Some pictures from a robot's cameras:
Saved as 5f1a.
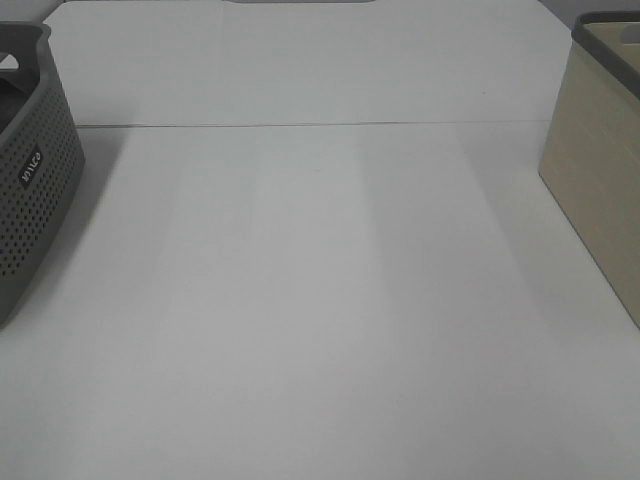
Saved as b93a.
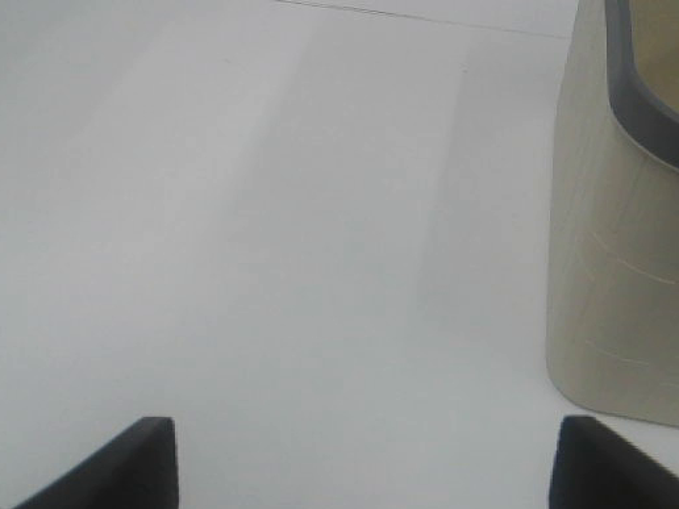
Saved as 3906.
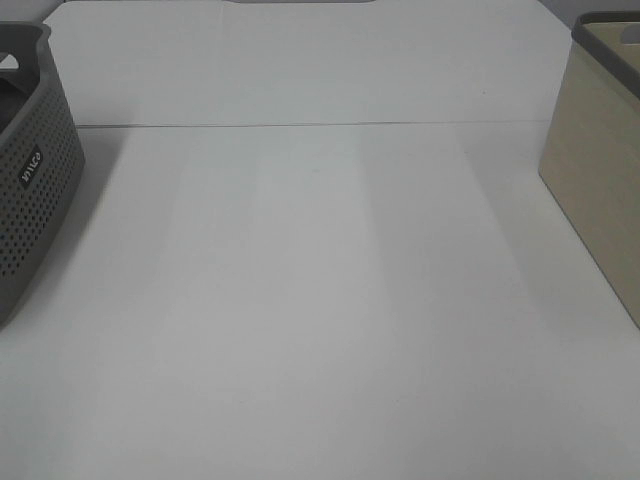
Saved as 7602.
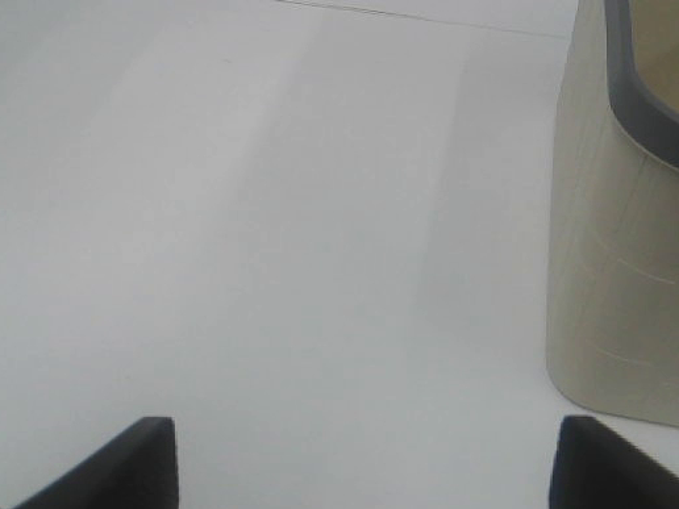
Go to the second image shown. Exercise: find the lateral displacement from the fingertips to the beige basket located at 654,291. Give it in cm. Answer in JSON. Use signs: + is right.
{"right_cm": 13.2}
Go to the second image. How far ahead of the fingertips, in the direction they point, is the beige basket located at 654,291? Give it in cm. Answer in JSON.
{"result_cm": 17.0}
